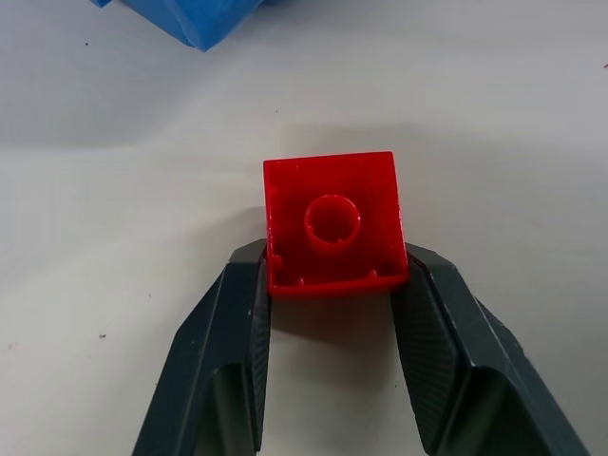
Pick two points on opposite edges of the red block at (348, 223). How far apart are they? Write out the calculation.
Physical size ≈ 3.2 cm
Edges: (267, 230), (400, 220)
Size in pixels = √((400 − 267)² + (230 − 220)²) = 133 px
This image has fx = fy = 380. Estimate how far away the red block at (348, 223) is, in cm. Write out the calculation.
Depth = focal length × physical size / size in pixels = 380 × 3.2 / 133 = 9.1 cm
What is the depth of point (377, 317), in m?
0.094
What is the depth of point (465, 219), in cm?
10.3
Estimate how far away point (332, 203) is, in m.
0.091
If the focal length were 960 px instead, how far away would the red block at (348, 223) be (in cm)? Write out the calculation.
Depth = focal length × physical size / size in pixels = 960 × 3.2 / 133 = 23.1 cm
